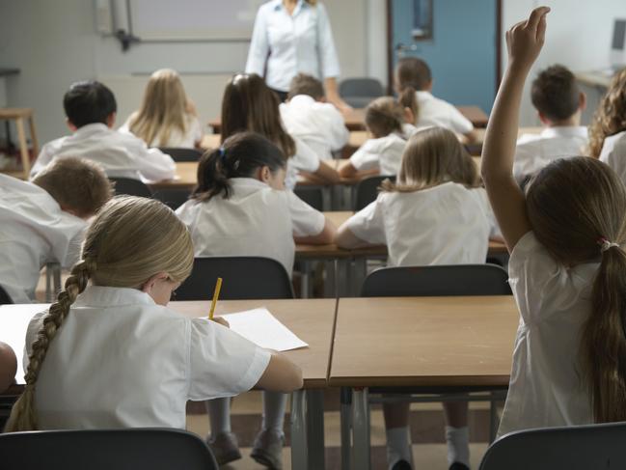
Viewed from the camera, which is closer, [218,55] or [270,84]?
[270,84]

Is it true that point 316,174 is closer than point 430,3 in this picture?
Yes

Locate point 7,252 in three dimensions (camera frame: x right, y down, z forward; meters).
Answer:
(-0.94, 0.05, 2.79)

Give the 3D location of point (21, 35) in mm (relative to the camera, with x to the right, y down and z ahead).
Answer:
(-2791, -1913, 8742)

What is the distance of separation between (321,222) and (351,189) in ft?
4.47

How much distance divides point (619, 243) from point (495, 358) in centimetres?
39

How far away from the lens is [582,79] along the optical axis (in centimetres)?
836

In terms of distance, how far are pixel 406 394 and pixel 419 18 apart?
6.73 meters

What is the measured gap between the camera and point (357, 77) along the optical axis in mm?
8641

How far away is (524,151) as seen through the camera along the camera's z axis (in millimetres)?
4164

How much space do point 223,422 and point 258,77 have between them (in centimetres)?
175

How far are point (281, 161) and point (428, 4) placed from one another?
6.09m

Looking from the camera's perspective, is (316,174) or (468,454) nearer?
(468,454)

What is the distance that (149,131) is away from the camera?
5.21 m

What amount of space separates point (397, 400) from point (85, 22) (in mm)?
7151

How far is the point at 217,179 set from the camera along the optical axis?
297 cm

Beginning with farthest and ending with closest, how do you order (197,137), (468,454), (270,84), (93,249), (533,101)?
(270,84)
(197,137)
(533,101)
(468,454)
(93,249)

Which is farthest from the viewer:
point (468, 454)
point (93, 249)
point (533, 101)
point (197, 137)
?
point (197, 137)

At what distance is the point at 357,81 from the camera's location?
8422 millimetres

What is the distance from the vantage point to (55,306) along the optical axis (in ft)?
5.29

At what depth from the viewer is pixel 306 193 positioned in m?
3.95

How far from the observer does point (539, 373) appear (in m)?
1.75

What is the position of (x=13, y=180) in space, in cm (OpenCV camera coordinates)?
(-93, -17, 283)
